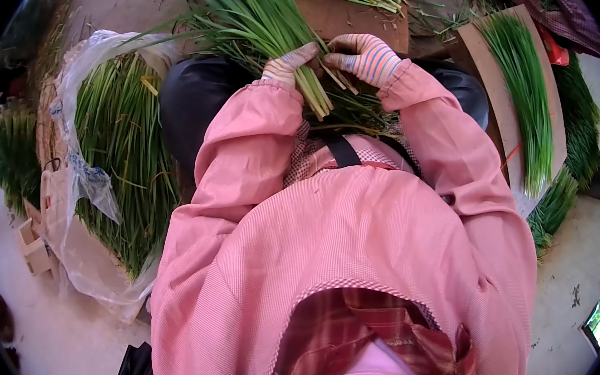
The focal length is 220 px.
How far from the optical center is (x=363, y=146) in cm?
31.1

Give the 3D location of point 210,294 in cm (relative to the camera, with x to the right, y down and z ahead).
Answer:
(-6.5, 7.7, 13.7)

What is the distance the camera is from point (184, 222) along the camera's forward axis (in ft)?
0.82

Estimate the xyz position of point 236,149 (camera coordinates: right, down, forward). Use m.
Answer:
(-0.082, -0.049, 0.273)

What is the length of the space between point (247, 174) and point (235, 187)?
0.02 m

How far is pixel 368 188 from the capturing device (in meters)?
0.20

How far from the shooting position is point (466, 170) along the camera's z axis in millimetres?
210

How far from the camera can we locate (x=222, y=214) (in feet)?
0.86

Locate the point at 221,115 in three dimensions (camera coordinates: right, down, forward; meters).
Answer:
(-0.104, -0.097, 0.269)

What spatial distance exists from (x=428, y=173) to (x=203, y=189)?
1.039 feet

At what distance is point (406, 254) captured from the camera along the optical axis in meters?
0.17

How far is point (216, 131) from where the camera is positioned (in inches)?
10.16

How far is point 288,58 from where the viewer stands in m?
0.26

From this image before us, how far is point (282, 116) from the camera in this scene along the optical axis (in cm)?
27.1
